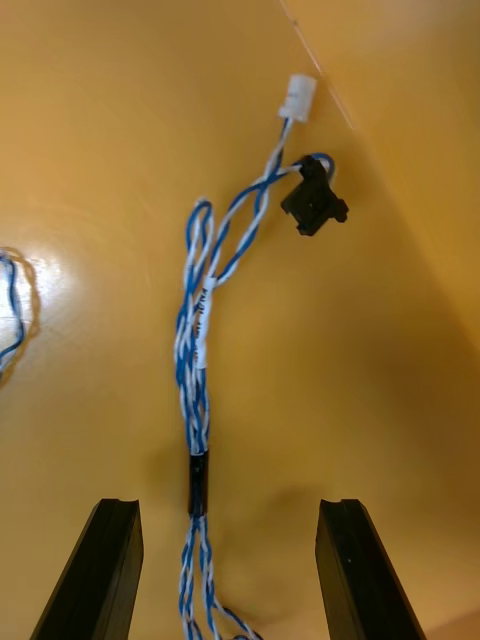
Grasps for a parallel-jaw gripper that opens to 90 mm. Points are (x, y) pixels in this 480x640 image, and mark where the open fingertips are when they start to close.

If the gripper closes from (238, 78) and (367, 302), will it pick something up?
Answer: No

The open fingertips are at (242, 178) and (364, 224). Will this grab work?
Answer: No

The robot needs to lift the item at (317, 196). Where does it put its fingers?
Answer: [[250, 241], [360, 160]]

